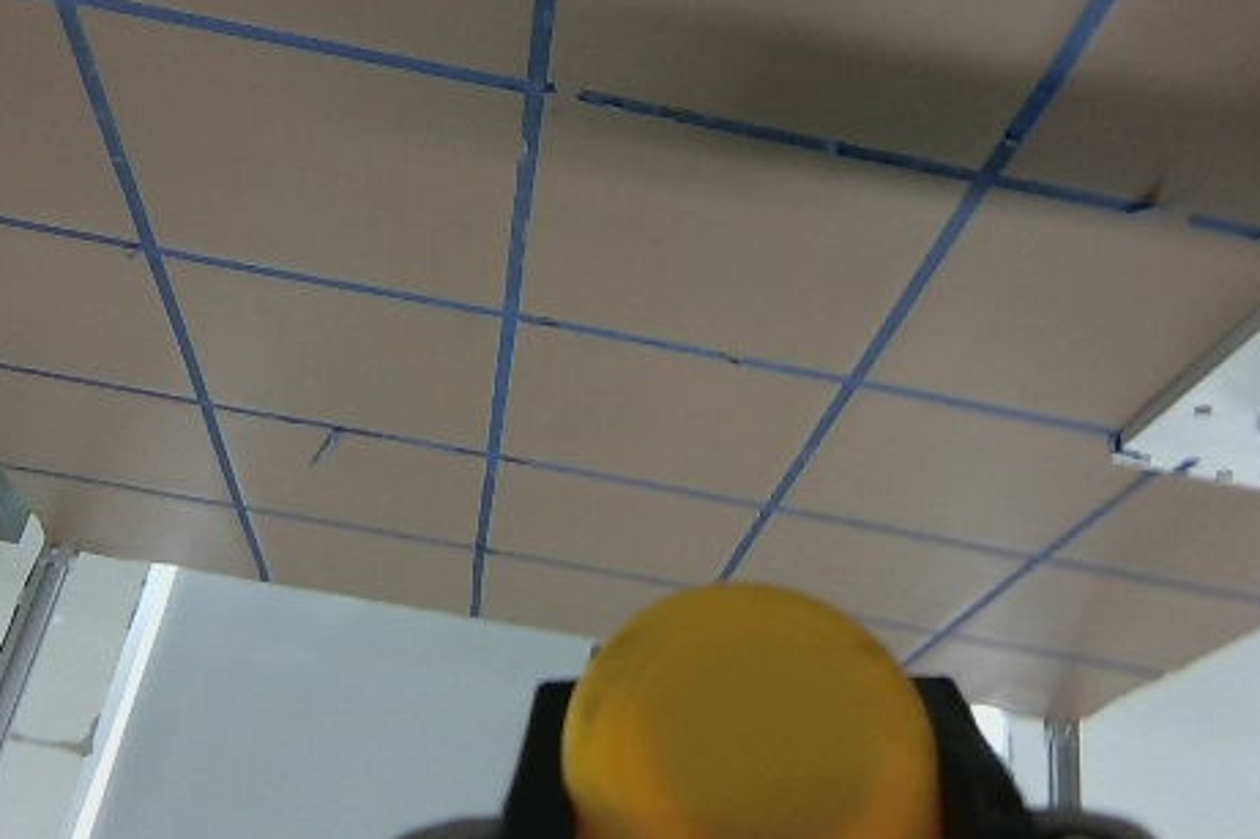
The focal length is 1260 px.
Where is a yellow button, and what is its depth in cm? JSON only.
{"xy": [744, 747], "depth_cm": 13.3}
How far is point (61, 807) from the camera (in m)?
2.114
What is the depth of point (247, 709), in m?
2.136
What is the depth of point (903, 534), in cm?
110.0
